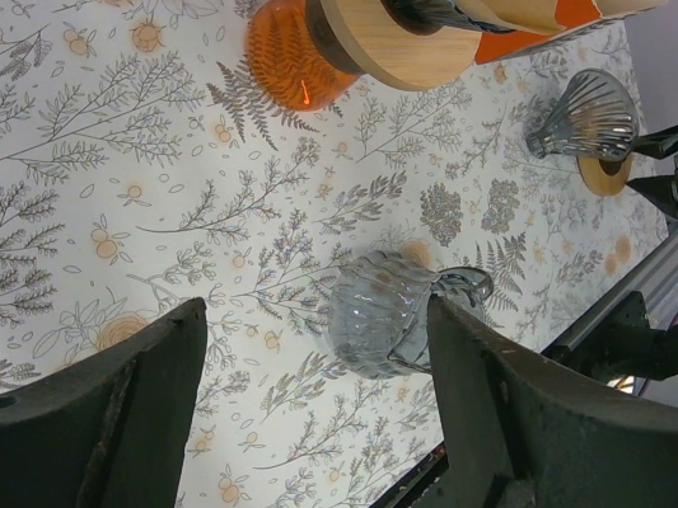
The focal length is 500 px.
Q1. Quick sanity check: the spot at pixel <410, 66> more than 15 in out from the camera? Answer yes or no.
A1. no

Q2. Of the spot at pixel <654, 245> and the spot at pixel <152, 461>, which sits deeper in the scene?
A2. spot at pixel <654, 245>

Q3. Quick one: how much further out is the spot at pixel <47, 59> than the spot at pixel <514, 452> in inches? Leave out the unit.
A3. 8.5

